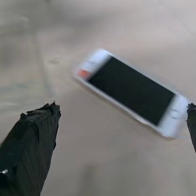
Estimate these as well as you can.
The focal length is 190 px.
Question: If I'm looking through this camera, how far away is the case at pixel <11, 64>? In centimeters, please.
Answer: Estimated at 20.1 centimeters.

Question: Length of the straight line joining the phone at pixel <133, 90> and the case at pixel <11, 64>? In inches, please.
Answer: About 5.1 inches.

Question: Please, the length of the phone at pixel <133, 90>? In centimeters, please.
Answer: Around 11.9 centimeters long.

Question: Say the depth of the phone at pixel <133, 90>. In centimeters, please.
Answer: 19.6 centimeters or so.

